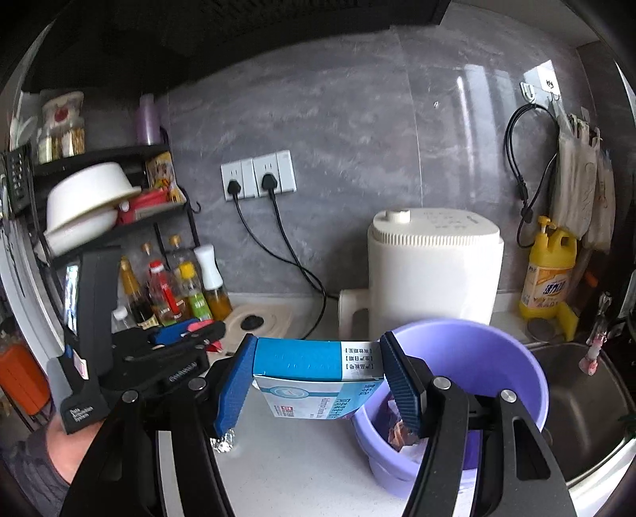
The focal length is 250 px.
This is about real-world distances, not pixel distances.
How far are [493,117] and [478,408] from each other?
0.54 m

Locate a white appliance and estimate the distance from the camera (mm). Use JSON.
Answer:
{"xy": [433, 275], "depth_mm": 268}

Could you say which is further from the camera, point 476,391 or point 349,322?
point 349,322

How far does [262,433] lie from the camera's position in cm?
30.6

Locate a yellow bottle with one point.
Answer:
(549, 275)

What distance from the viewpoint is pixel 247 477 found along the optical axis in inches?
9.24

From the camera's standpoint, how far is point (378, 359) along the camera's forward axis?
0.363 feet

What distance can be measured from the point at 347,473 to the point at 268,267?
0.47 metres

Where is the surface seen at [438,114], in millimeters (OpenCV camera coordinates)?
(237, -309, 362)

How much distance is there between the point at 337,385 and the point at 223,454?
308 mm

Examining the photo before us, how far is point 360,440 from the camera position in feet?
0.51

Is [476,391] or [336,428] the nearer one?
[476,391]

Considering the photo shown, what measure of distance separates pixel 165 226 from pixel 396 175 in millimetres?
620

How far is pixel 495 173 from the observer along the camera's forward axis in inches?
14.82

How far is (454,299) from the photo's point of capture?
0.27 metres

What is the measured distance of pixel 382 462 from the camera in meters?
0.13

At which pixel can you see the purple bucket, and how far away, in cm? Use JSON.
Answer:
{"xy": [513, 358], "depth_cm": 18.7}

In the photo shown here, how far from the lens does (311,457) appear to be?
10.42 inches

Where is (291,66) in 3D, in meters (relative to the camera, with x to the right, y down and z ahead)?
(-0.056, -0.433, 0.375)
